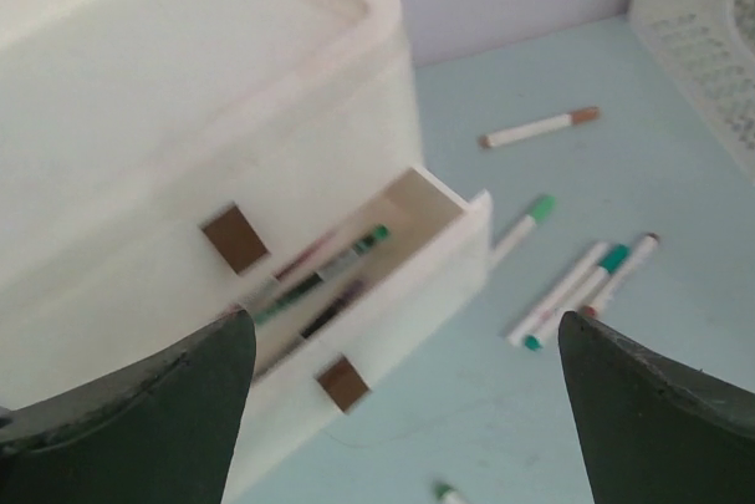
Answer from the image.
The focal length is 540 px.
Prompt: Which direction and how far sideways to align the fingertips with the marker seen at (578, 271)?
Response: Should be 14.3 cm to the right.

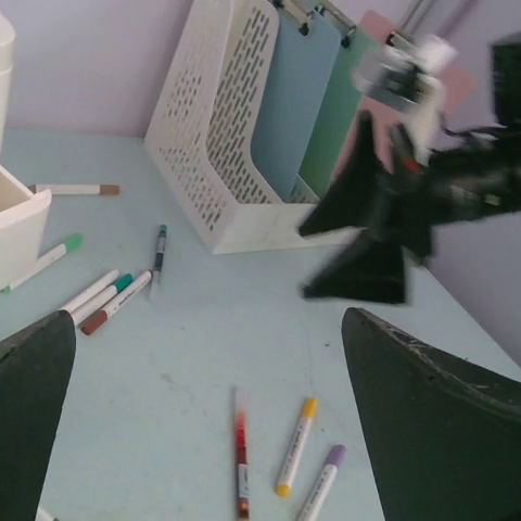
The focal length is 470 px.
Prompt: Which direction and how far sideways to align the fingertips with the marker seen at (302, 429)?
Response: Should be 9.8 cm to the right.

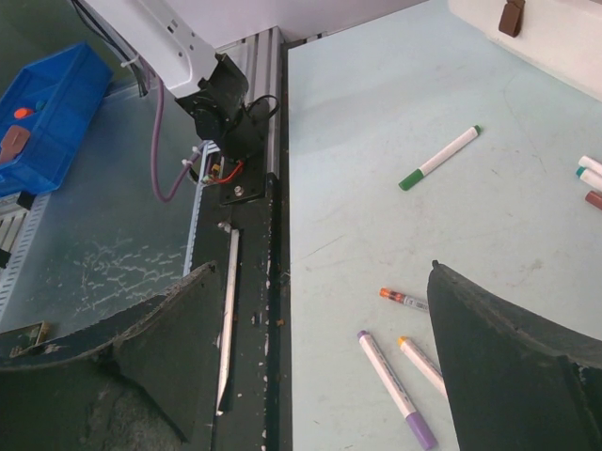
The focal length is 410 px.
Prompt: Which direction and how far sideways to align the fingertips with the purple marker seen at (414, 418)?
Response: Should be 7.9 cm to the right.

